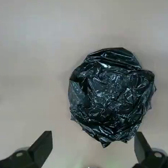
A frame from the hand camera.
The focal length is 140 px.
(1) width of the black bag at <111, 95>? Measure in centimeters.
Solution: 33 cm
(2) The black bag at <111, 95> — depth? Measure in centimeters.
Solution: 57 cm
